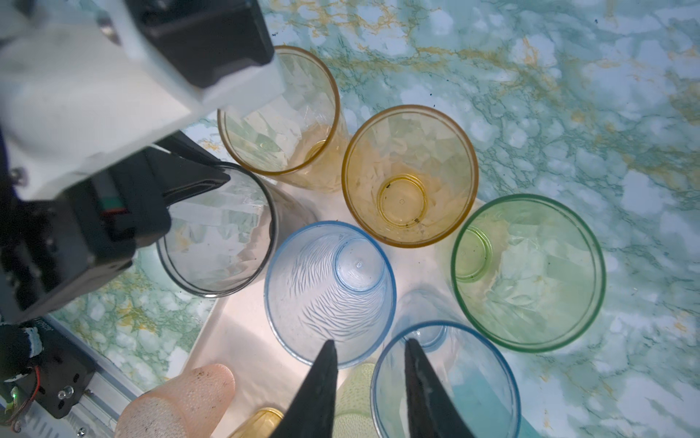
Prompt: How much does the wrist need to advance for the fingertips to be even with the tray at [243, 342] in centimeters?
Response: 13.7 centimeters

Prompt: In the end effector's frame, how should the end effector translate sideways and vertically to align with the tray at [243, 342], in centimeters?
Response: left by 14.7 centimeters and down by 17.4 centimeters

